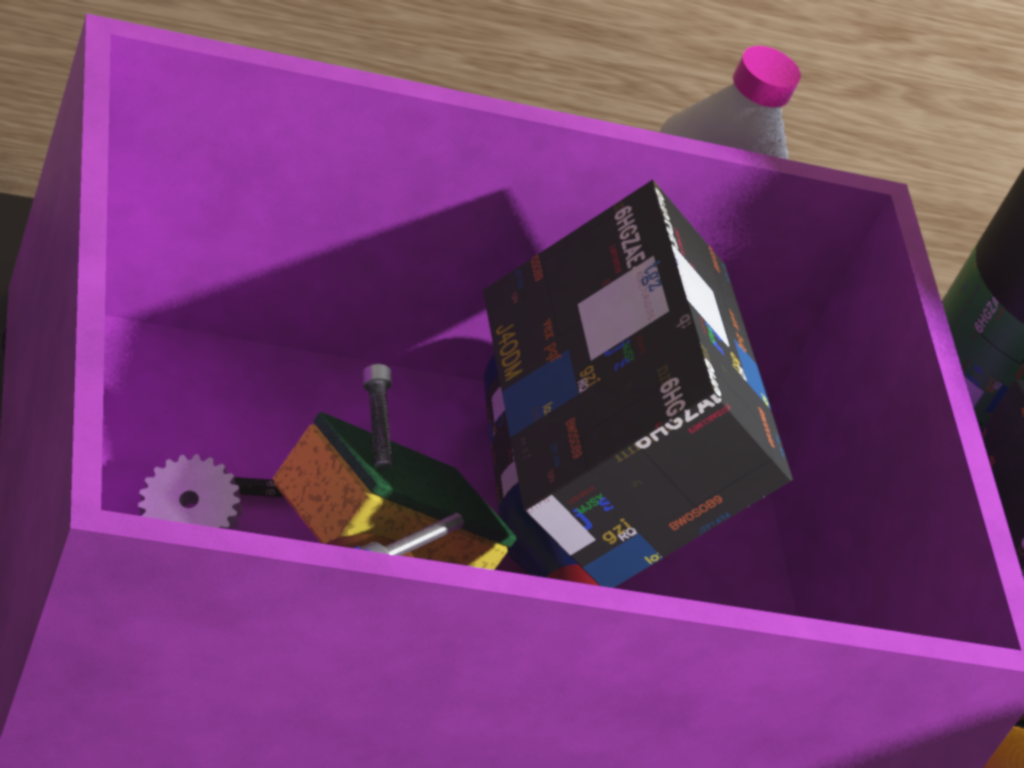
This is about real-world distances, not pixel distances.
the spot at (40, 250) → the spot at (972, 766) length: 0.463 m.
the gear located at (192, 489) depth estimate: 1.191 m.
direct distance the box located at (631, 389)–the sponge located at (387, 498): 0.117 m.
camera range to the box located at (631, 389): 1.120 m.
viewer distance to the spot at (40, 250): 1.184 m.
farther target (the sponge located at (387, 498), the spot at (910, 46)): The spot at (910, 46).
